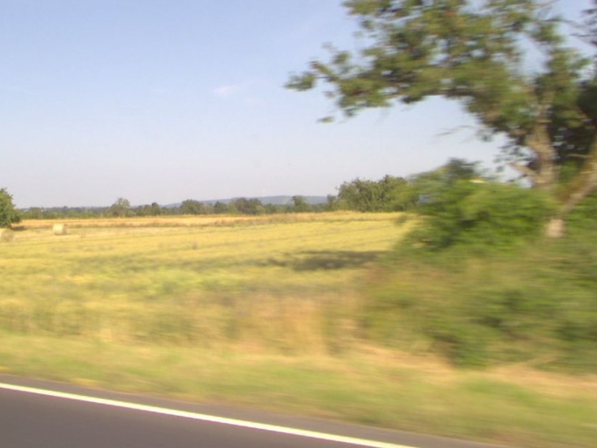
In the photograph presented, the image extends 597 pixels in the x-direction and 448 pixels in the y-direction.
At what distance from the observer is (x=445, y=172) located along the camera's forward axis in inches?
705

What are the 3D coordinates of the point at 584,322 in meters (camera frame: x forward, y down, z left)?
(9.27, 1.15, -3.41)

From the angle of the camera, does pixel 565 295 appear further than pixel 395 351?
Yes

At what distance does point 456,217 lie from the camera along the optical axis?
1606cm

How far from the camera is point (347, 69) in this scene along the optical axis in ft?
51.0

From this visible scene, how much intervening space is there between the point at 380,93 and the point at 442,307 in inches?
254

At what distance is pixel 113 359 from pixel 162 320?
3.44 m

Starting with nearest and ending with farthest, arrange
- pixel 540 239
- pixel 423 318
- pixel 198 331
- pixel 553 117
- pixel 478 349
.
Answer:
1. pixel 478 349
2. pixel 423 318
3. pixel 198 331
4. pixel 540 239
5. pixel 553 117

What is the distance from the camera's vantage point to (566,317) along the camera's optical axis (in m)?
9.78

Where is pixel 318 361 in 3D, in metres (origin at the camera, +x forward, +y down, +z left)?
(9.14, 1.66, -0.22)

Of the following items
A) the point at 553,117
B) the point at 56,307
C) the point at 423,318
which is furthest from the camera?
the point at 553,117

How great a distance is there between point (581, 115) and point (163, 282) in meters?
11.0

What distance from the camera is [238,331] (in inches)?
435

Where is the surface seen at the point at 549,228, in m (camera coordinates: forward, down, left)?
(15.96, 0.09, -5.18)

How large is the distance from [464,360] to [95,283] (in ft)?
39.1

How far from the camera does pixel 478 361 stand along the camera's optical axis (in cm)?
925

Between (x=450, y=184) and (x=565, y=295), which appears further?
(x=450, y=184)

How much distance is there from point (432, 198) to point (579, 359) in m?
7.14

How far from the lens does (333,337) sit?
10.4 meters

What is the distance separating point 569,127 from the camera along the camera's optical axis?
19.9 metres

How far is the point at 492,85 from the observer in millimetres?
15888

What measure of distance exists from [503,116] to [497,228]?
269 centimetres

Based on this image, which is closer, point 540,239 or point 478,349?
point 478,349
